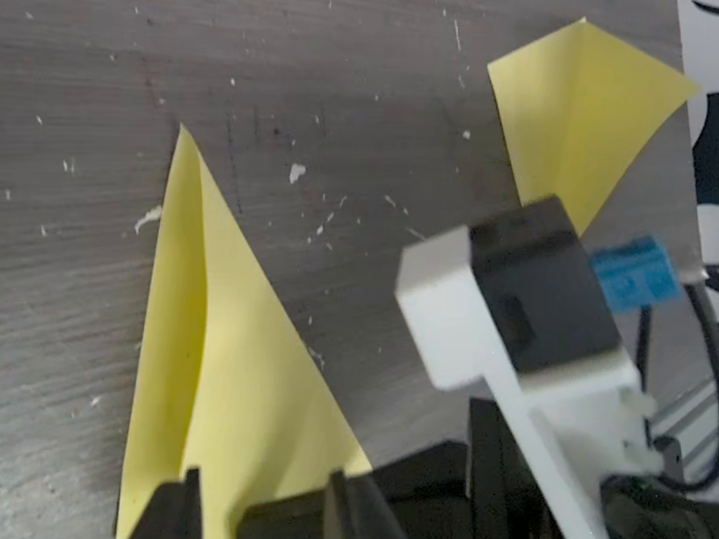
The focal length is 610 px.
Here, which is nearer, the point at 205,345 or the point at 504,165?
the point at 205,345

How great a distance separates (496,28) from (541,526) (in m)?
0.302

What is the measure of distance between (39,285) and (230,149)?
9.4 centimetres

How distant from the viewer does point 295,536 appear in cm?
20.3

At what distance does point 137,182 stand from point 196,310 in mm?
53

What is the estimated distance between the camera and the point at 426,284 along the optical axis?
0.153m

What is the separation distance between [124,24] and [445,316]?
0.155m

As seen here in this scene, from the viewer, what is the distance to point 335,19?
295 mm

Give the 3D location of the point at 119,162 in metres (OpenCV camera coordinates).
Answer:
(-0.089, -0.037, 0.212)

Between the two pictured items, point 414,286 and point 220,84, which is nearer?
point 414,286

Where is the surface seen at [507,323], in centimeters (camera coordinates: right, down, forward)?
(3.3, 1.0, 15.3)

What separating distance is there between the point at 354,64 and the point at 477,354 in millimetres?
190

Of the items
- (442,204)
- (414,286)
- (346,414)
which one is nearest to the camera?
(414,286)

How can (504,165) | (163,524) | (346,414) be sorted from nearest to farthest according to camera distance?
1. (163,524)
2. (346,414)
3. (504,165)

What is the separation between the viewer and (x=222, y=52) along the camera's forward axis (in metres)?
0.244

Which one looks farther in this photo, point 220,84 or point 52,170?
point 220,84

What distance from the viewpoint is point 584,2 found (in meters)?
0.506

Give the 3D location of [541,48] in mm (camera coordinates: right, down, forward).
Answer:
(125, -148, 445)

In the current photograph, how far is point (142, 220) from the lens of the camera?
0.723 ft

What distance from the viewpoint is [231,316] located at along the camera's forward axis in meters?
0.250

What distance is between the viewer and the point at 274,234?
0.269 metres

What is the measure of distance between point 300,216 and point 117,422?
0.374 feet

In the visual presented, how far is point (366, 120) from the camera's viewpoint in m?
0.313
